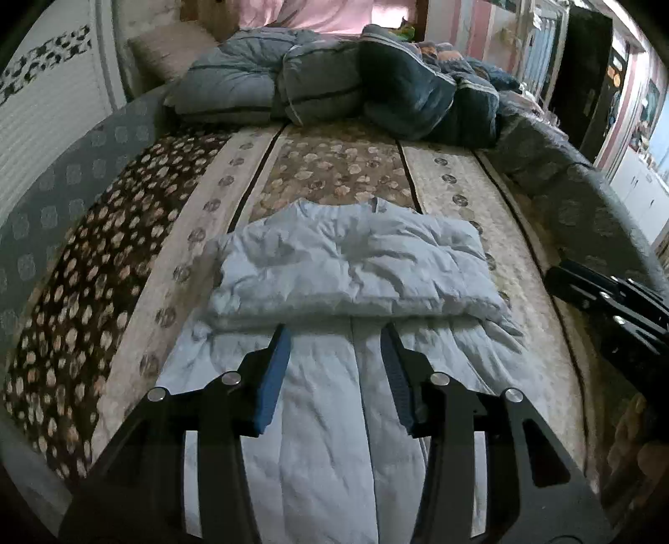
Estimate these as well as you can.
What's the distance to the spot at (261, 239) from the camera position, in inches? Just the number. 14.5
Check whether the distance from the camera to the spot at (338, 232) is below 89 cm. Yep.
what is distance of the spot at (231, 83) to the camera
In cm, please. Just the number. 75.1
